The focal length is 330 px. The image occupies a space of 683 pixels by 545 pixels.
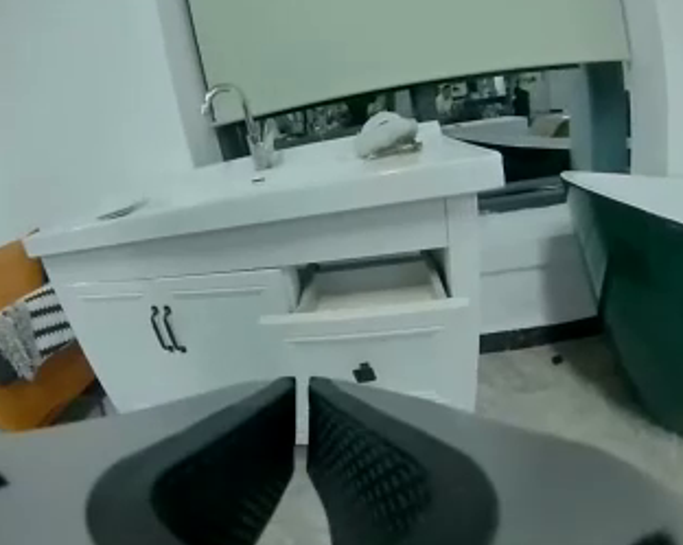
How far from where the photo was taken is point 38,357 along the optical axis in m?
0.829

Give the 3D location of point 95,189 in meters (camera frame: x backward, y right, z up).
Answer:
(-1.067, -0.972, 0.304)

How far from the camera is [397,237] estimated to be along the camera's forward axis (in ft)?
1.779

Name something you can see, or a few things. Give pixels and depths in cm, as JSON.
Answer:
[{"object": "dark knob", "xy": [362, 375], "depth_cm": 49.7}]

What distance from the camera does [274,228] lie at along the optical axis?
0.553 m

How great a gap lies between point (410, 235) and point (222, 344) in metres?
0.457

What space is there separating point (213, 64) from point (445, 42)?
0.839 metres

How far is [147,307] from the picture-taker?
2.199 feet

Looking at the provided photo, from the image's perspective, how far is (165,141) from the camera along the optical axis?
0.965m

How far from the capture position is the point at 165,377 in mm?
769

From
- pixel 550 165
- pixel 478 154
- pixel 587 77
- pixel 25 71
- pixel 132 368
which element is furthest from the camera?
pixel 550 165

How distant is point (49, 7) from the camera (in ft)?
2.435

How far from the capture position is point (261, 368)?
28.00 inches

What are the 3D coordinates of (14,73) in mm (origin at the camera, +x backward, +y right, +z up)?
(-866, -1430, 827)

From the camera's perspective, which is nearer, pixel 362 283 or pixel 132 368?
pixel 362 283

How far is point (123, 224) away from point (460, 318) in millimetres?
593

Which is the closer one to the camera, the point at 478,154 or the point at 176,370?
the point at 478,154

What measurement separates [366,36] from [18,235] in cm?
189.4
